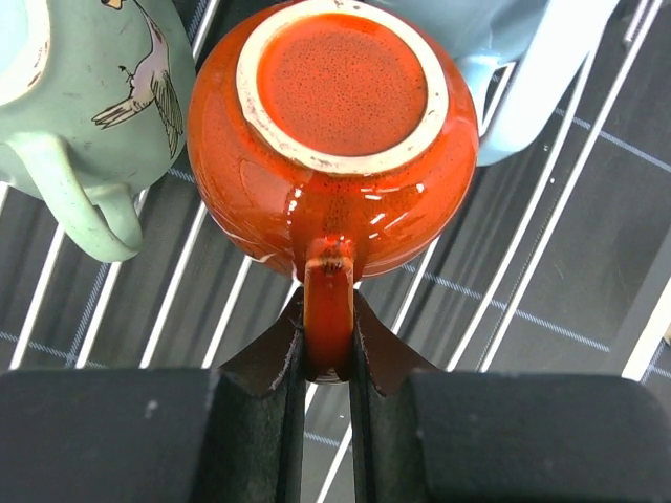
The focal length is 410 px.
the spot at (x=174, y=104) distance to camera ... 141 millimetres
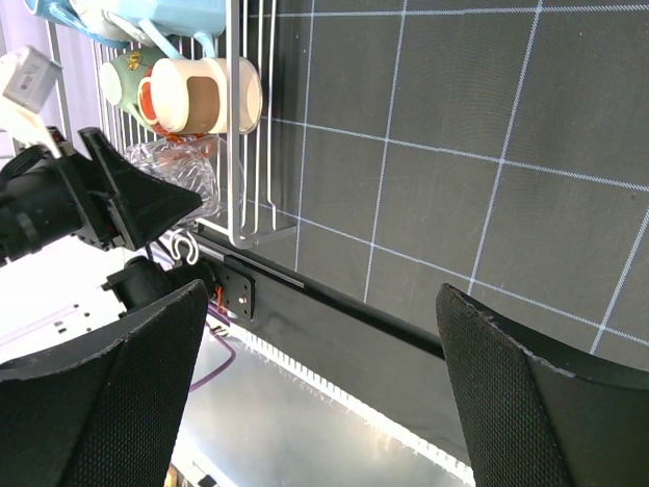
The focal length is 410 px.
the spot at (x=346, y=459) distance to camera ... 535 millimetres
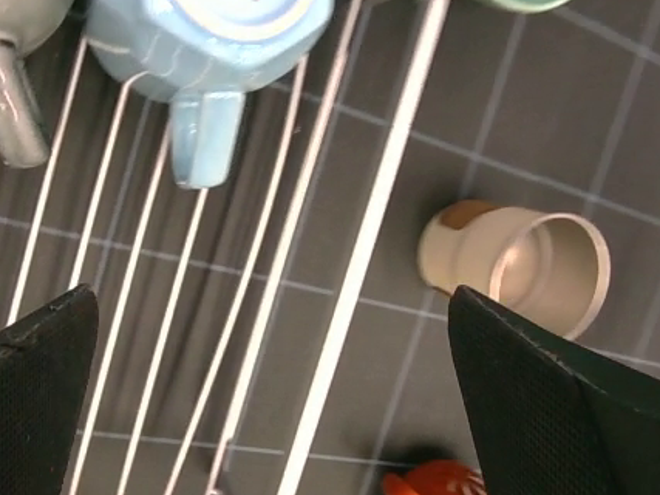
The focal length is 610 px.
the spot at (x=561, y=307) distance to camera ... 368 millimetres
